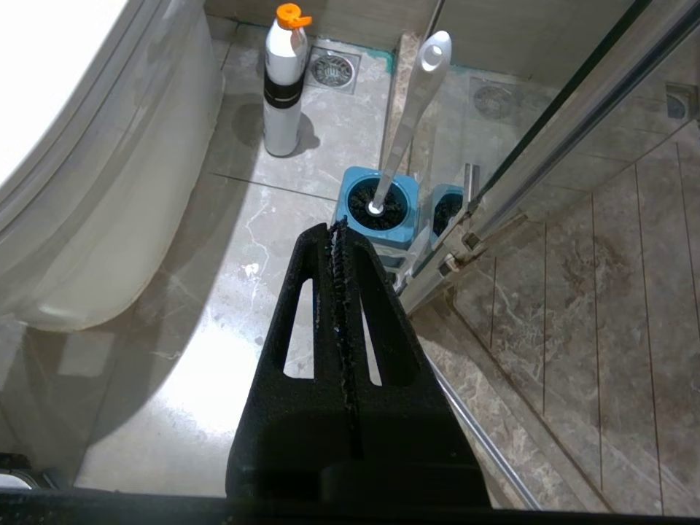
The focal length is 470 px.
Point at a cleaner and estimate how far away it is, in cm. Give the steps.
Position in the image: (284, 87)
Endpoints: (263, 79), (304, 80)
Size in the image = √((304 - 263)² + (80 - 79)²) = 41 px
Physical size ≈ 5.6 cm
Depth = focal length · physical size / size in the image = 470 · 5.6 / 41 = 64.2 cm
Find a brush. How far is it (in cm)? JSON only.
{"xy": [410, 110], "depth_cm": 40.4}
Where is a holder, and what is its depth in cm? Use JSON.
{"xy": [380, 207], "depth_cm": 58.3}
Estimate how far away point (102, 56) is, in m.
0.343
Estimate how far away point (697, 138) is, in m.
0.825
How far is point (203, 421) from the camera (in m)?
0.623
